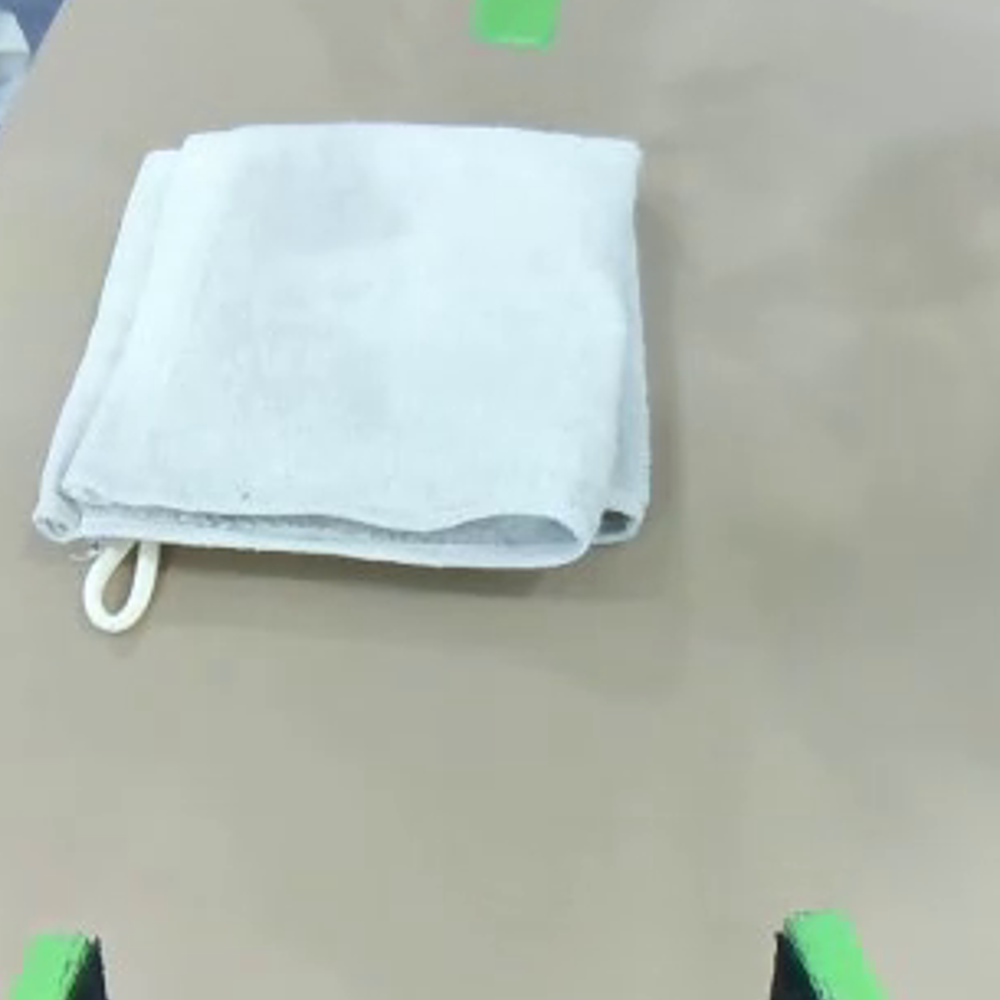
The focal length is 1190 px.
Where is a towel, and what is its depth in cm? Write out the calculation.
Location: (362, 336)
Opposite edges: (75, 382), (645, 362)
Span in pixels = √((645 − 75)² + (382 − 362)²) = 570 px
Actual span ≈ 18.9 cm
Depth = focal length × actual span ÷ span in pixels = 1190 × 18.9 ÷ 570 = 39.5 cm
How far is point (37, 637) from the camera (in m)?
0.349
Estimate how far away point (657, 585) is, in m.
0.350
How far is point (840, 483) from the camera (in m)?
0.366
